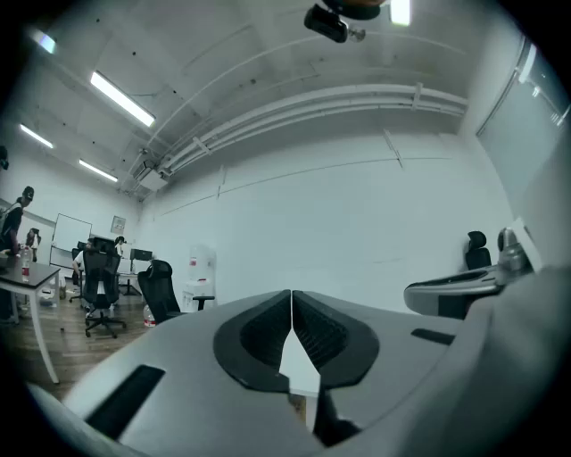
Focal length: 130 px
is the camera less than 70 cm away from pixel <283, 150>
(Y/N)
N.

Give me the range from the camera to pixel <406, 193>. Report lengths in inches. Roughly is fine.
43 in.

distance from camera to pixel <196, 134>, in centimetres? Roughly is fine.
193 cm.

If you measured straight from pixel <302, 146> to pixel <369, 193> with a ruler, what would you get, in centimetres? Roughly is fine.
107 cm.

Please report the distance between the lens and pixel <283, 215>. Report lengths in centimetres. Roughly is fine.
145 cm.

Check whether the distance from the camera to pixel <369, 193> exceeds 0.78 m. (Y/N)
Y.

